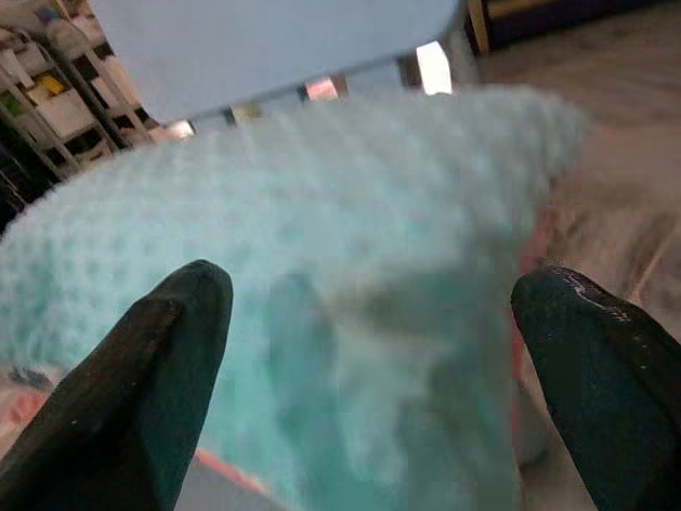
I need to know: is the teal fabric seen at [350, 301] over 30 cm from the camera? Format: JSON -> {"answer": false}
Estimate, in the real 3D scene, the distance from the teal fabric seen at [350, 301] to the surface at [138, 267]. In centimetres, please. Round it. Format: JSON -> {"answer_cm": 10}
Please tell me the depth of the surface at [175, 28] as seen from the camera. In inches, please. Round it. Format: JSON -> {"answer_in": 16}
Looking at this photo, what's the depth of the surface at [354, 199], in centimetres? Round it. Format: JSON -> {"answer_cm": 16}
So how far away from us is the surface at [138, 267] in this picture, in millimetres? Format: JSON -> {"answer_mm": 182}
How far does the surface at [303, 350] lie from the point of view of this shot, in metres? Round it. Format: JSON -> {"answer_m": 0.13}
